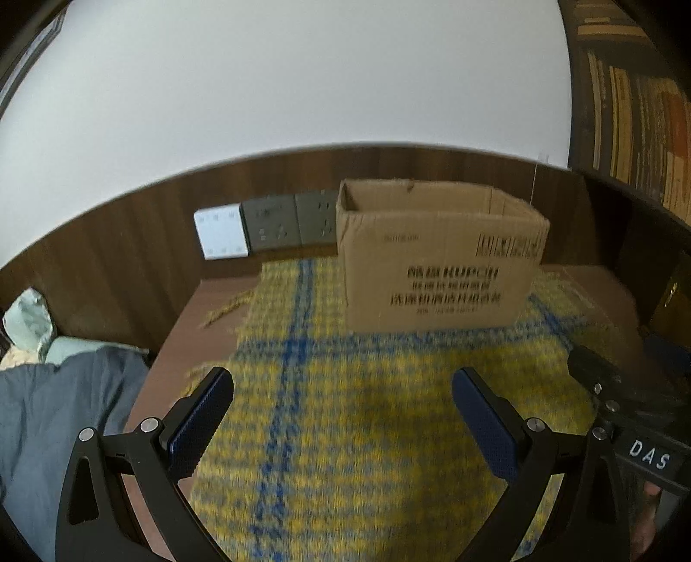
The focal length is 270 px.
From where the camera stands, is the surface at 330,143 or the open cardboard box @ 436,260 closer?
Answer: the open cardboard box @ 436,260
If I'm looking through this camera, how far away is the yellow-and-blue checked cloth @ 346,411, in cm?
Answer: 23.5 cm
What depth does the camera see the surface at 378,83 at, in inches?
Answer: 12.3 in
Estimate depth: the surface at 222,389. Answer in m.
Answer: 0.092 m
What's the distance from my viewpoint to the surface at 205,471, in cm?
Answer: 17.9 cm
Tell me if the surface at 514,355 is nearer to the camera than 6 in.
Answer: no
